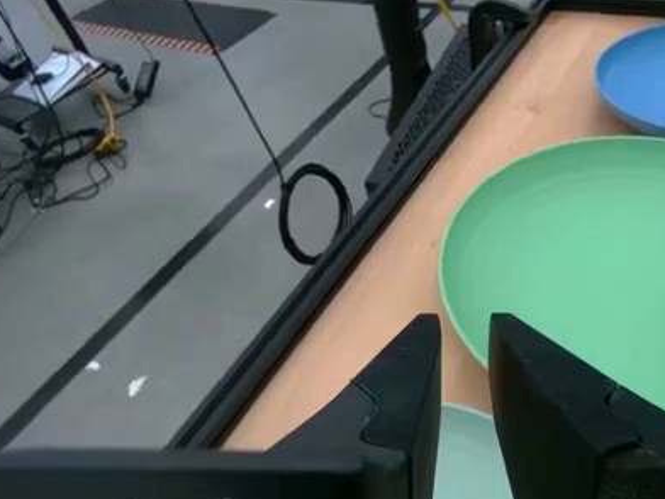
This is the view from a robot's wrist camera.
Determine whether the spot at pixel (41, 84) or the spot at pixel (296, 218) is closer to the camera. the spot at pixel (296, 218)
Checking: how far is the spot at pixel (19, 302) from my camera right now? 6.2 ft
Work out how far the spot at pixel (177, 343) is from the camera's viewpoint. 5.2 ft
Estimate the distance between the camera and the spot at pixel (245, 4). 10.7 ft
